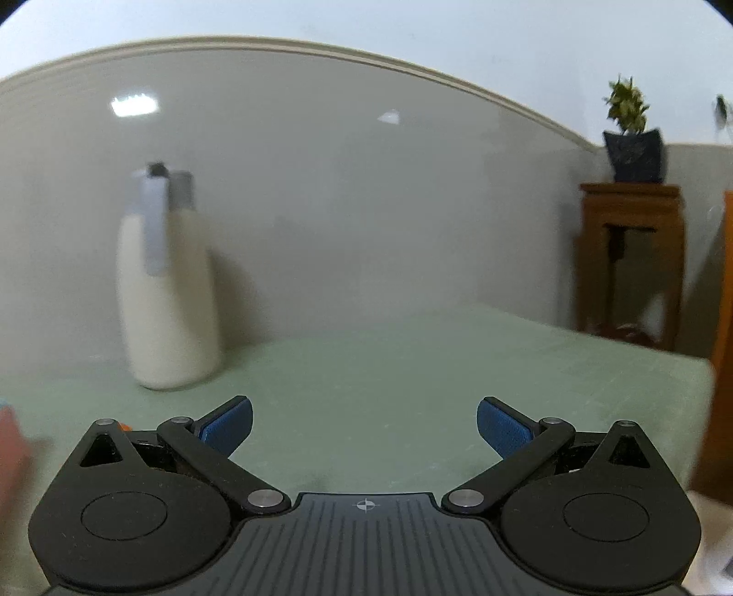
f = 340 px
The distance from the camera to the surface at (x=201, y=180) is 0.46m.
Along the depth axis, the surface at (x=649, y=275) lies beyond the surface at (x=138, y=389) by 0.55m.
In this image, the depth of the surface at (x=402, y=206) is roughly 0.63m.
